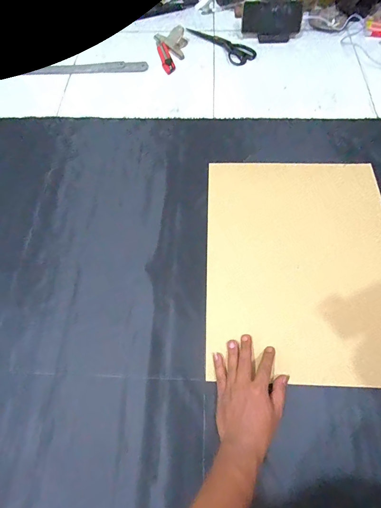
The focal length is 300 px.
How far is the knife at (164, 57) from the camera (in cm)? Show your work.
Edge pixels: (156, 34), (170, 73)
Physical span across the view: about 11.7 cm
Span in the image = sqrt((170 - 156)^2 + (73 - 34)^2) = 41 px
Depth = focal length * physical span / span in the image = 300 * 11.7 / 41 = 85.6 cm
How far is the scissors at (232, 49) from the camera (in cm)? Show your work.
Edge pixels: (186, 31), (256, 54)
Physical span across the view: about 20.9 cm
Span in the image = sqrt((256 - 186)^2 + (54 - 31)^2) = 74 px
Depth = focal length * physical span / span in the image = 300 * 20.9 / 74 = 84.7 cm
